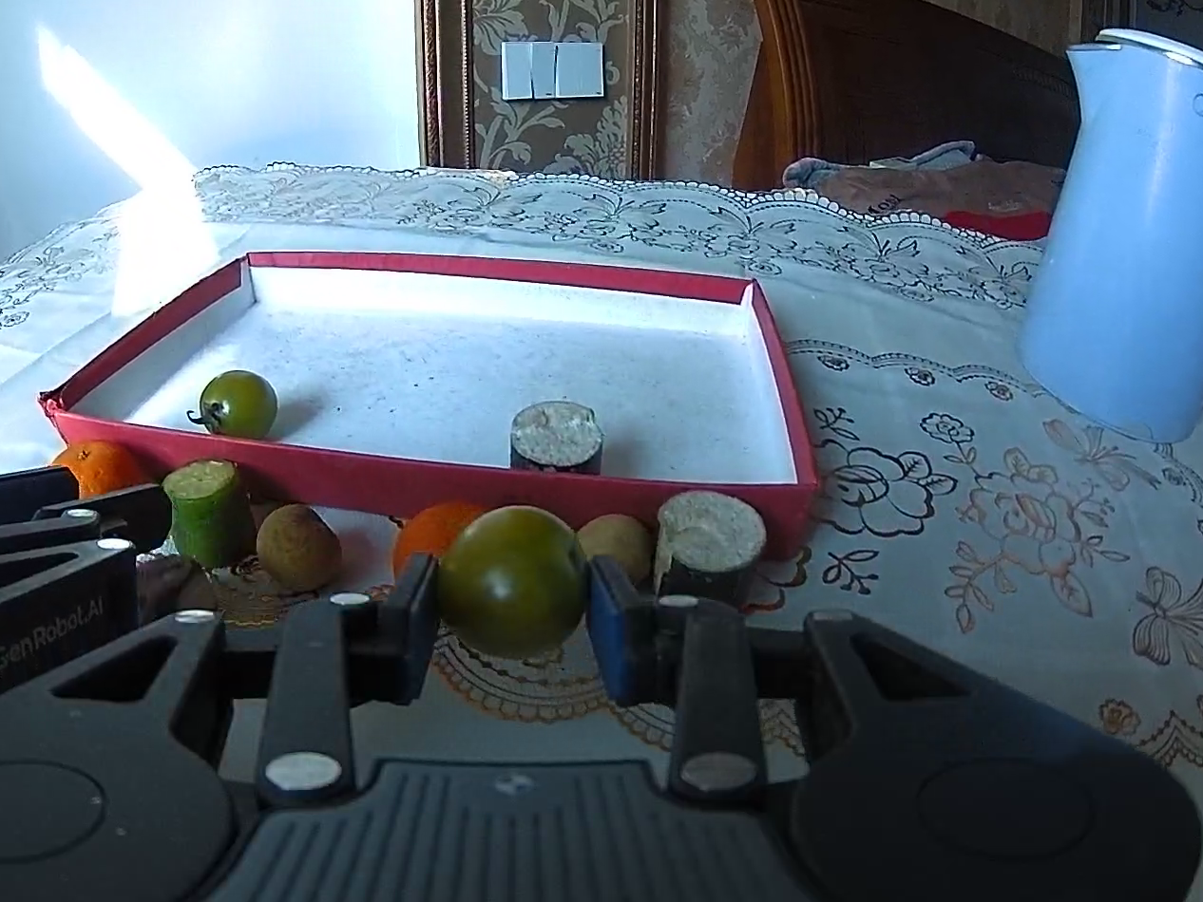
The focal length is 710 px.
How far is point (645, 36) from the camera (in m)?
1.034
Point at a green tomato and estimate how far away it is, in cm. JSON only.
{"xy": [238, 405], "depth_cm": 28.6}
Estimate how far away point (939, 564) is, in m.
0.228
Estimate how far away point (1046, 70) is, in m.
1.607
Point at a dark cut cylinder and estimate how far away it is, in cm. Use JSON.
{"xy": [556, 435], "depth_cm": 25.5}
